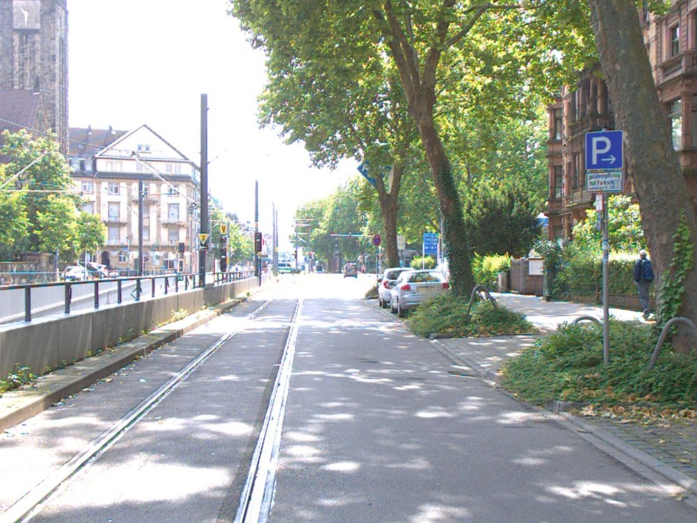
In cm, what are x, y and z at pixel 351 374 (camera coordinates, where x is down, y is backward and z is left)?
(157, -1429, -4)

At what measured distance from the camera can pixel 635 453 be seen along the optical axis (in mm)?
8383

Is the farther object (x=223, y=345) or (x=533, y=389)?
(x=223, y=345)

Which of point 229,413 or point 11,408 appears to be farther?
point 229,413

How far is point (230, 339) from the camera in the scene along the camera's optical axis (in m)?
20.7

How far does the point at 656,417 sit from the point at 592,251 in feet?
85.3

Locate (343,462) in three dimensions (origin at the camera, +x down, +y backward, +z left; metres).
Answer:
(1.54, -7.84, 0.04)

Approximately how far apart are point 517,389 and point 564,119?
166ft

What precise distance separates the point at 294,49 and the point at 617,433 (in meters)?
19.0

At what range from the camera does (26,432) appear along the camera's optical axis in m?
8.92

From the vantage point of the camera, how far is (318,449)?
820 centimetres

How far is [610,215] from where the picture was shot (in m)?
38.8

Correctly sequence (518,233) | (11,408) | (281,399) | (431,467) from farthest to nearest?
1. (518,233)
2. (281,399)
3. (11,408)
4. (431,467)

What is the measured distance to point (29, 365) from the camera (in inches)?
459

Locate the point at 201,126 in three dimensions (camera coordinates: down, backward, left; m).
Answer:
(-4.37, -33.17, 5.03)

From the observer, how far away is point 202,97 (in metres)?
33.1

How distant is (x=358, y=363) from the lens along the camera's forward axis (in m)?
15.9

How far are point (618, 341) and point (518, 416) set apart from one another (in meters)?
1.85

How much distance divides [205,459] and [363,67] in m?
20.8

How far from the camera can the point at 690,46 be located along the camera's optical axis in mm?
41242

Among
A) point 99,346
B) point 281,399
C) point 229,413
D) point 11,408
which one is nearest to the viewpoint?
point 11,408

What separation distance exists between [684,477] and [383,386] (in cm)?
595

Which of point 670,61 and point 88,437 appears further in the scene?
point 670,61
